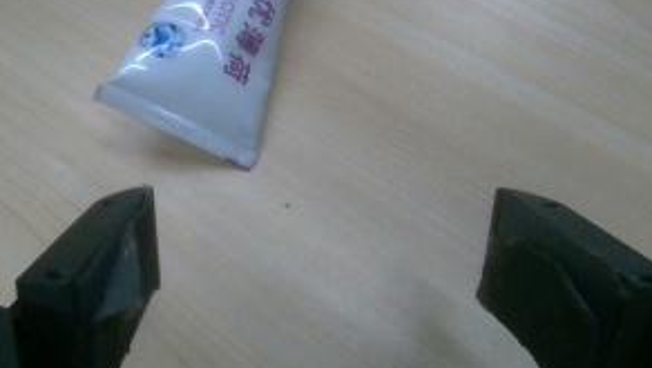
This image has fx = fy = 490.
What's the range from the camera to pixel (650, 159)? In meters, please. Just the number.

0.153

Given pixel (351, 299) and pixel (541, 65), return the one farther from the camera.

pixel (541, 65)

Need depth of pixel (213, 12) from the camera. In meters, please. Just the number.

0.135

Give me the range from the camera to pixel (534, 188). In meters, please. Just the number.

0.146

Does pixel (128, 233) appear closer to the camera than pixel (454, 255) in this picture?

Yep.

